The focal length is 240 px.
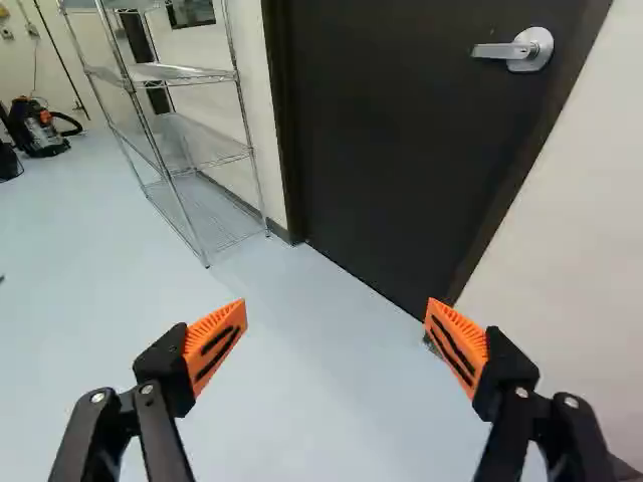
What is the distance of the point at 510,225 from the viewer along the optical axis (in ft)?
2.063

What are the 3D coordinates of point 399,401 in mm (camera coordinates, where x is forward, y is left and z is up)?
(901, -259, -564)

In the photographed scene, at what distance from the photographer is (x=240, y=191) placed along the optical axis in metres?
1.733

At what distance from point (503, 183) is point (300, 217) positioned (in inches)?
41.14

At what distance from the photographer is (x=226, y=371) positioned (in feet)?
3.167

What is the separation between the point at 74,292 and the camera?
1240mm

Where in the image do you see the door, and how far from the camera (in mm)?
(403, 131), 748 mm

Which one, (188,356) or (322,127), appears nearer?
(188,356)

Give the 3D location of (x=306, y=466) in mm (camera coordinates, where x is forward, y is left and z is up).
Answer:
(755, 75, -683)

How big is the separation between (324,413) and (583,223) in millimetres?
938

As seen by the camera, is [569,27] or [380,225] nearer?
[569,27]

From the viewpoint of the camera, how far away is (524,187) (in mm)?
567

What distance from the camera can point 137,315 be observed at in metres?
1.142

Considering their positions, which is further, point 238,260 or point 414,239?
point 238,260

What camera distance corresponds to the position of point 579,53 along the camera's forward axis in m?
0.413

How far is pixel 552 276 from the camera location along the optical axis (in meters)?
0.610

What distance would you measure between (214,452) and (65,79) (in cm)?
496.5

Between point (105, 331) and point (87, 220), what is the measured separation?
1171 mm
